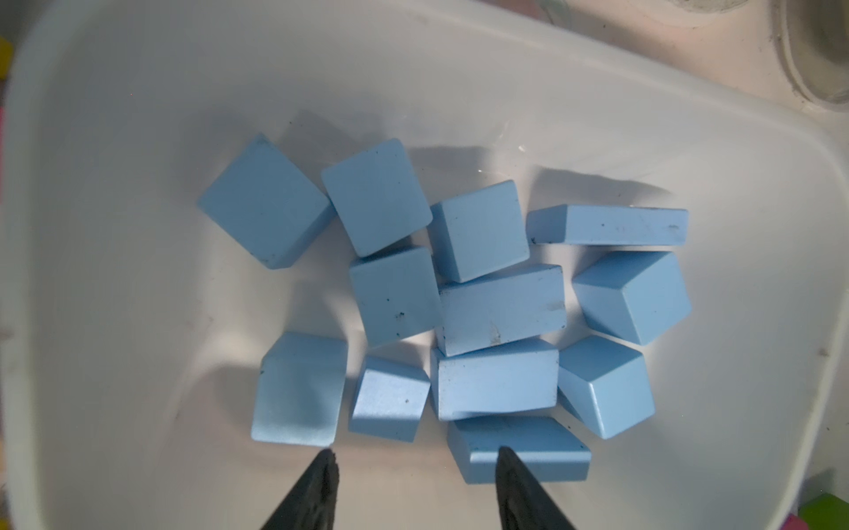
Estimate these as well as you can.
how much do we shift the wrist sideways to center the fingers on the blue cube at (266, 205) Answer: left by 4.9 cm
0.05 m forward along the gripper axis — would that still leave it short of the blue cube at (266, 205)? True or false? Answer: false
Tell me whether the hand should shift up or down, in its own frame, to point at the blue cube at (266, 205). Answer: up
